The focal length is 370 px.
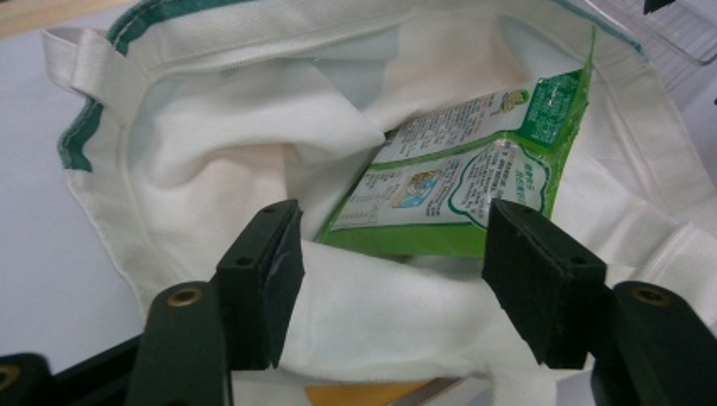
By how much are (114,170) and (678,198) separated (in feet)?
0.917

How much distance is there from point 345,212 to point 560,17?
6.40 inches

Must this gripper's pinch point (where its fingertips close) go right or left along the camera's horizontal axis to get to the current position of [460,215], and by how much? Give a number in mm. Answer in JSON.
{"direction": "right", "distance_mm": 33}

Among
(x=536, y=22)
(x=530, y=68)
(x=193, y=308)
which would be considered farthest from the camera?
(x=530, y=68)

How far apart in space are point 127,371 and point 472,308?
147mm

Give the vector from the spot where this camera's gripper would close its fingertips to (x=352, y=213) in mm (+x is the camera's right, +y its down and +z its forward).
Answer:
(-13, -1, 95)

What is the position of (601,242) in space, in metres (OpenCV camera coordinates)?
(0.131, 0.021, 0.197)

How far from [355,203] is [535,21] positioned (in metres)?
0.148

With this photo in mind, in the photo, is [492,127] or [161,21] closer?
[161,21]

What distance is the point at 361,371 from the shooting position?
0.174 metres

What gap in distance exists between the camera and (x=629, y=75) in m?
0.216

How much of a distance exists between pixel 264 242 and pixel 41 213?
8.64 inches

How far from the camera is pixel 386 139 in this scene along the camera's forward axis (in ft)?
0.815

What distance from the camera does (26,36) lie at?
0.277 metres

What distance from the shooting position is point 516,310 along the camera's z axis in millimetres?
87

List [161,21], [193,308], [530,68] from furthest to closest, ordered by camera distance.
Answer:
[530,68] > [161,21] > [193,308]

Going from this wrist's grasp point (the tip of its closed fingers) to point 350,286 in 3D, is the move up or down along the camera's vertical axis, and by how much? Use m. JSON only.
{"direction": "down", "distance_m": 0.034}

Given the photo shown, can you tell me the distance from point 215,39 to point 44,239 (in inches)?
6.35

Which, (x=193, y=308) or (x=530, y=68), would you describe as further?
(x=530, y=68)

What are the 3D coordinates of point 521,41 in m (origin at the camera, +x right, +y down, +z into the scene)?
(0.101, -0.100, 0.226)

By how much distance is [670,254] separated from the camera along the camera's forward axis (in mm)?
169

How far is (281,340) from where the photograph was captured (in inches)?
3.33

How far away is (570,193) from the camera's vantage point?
203 millimetres

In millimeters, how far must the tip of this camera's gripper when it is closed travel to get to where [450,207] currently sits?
54

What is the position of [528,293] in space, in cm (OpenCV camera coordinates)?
(3.8, 2.0, 8.2)

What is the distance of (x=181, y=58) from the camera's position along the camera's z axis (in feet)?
0.535

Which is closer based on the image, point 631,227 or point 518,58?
point 631,227
